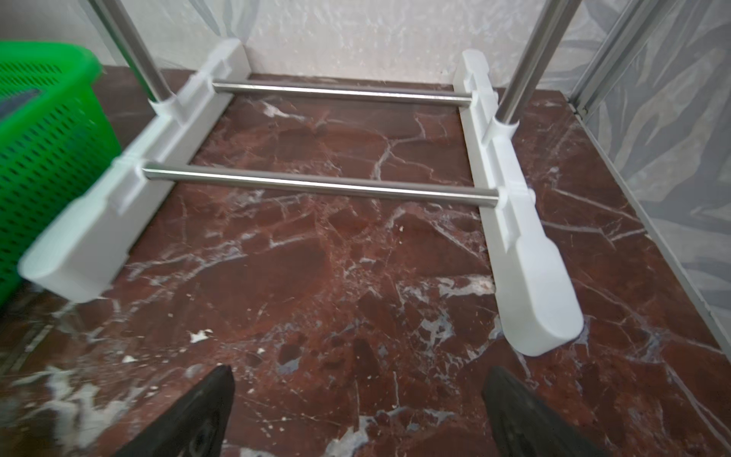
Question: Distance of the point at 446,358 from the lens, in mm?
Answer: 193 mm

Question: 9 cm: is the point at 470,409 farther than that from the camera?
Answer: yes

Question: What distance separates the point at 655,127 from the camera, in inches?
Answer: 12.9 in

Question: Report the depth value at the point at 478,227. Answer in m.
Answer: 0.259 m

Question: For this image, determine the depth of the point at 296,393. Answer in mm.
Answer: 181 mm

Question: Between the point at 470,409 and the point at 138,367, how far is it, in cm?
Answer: 24.0 cm

